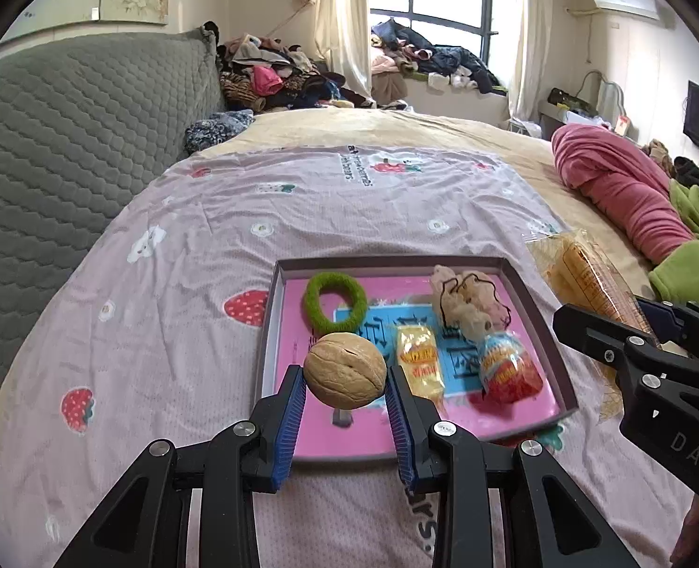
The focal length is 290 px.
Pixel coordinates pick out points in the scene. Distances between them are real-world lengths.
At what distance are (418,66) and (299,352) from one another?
279.3 centimetres

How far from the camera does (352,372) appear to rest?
0.351 feet

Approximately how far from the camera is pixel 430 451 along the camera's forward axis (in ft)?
0.221

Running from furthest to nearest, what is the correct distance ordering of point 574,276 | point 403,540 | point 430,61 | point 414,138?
point 430,61 > point 414,138 > point 403,540 > point 574,276

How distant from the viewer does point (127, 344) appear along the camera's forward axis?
0.273 meters

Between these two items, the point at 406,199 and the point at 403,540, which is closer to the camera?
the point at 403,540

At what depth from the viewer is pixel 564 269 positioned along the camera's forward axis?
0.114m

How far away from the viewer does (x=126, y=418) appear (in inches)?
8.15

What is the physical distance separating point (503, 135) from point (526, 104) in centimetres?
166.7

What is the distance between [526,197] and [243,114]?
1.172 metres

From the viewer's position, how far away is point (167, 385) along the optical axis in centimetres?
24.5

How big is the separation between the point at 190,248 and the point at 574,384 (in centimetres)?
56.1

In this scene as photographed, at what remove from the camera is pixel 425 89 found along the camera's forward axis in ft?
7.058

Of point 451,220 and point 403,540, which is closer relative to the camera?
point 403,540

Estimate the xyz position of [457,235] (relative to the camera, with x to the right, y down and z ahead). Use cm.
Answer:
(16.9, -7.7, 42.8)

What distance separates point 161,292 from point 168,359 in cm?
11.6

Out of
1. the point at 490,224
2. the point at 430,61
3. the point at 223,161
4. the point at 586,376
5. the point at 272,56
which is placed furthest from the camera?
the point at 430,61

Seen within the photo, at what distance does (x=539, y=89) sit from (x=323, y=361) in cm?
335.4

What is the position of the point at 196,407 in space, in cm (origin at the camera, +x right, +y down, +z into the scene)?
(-14.8, 11.7, 23.4)

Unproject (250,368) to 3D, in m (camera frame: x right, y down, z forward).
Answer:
(-0.101, 0.085, 0.275)

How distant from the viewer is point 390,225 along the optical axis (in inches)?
17.34

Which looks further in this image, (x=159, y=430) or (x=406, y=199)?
(x=406, y=199)

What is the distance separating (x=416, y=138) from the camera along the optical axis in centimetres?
90.1
